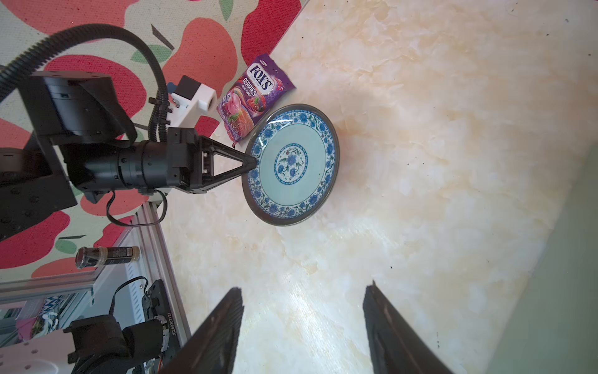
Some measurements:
Q: Determine whether the gripper is lined up with the blue-patterned plate at pixel (293, 143) to a tolerance of 0.84 inches. Answer in JSON.
A: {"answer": true}
Q: How far are the fingers' ends from the purple snack packet at pixel (252, 96), in inches? Answer in JSON.
A: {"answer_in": 15.3}
Q: Going 7 inches along the direction the fingers point: short of the blue-patterned plate at pixel (293, 143) still? Answer in JSON.
A: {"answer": true}
